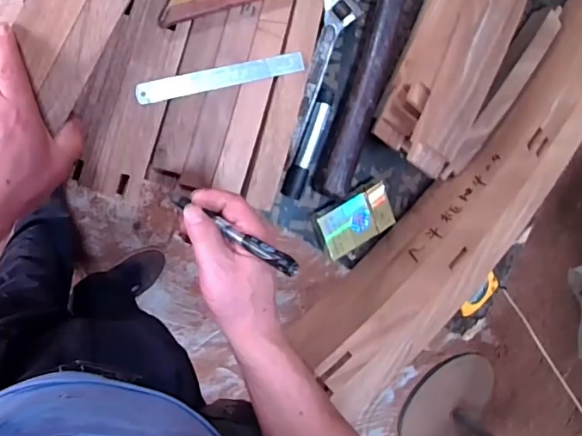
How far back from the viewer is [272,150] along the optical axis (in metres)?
0.53

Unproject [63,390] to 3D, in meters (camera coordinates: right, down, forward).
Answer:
(-0.170, 0.145, 0.382)

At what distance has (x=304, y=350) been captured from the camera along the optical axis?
58.3 centimetres

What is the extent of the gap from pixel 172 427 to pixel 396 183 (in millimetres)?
395

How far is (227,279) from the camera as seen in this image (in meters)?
0.41

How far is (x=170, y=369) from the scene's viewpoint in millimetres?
570

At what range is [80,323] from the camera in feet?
1.95

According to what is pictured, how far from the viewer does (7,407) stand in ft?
1.19

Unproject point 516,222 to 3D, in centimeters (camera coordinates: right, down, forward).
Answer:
(28.1, 1.7, 61.3)

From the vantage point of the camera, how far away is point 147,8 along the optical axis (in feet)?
1.49

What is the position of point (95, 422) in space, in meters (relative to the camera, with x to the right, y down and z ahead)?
(-0.130, 0.155, 0.351)

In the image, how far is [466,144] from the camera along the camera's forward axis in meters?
0.63

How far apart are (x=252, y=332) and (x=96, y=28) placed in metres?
0.28

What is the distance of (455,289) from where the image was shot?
1.949ft
